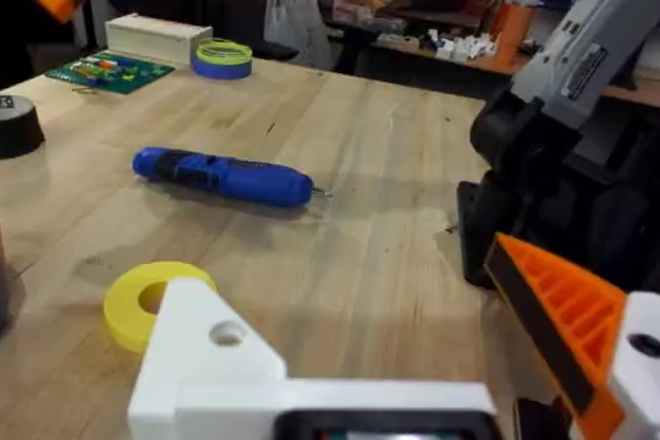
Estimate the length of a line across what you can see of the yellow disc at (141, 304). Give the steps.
Physical size ≈ 8.7 cm
Opposite edges: (110, 332), (189, 264)
Apparent size = √((189 - 110)² + (332 - 264)²) = 104 px
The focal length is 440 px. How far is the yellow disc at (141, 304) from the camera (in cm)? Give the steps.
Depth = focal length · physical size / apparent size = 440 · 8.7 / 104 = 36.8 cm
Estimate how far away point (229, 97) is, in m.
0.768
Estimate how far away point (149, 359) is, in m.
0.121
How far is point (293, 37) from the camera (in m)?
1.522
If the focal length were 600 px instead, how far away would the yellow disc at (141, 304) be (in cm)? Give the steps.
Depth = focal length · physical size / apparent size = 600 · 8.7 / 104 = 50.2 cm
